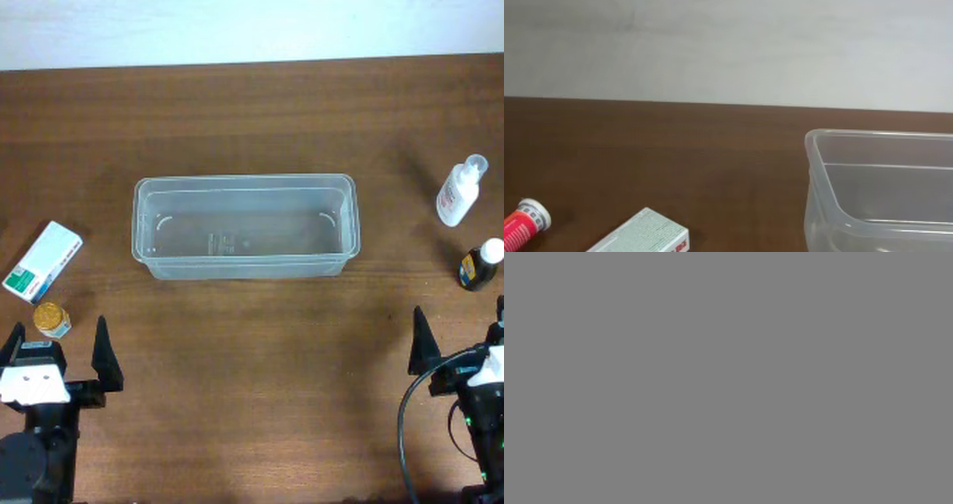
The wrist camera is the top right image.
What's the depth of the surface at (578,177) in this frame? 43 cm
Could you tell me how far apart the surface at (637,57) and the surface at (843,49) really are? 33 cm
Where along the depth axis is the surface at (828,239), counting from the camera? 24 cm
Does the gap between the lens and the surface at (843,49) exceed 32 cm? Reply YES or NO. YES
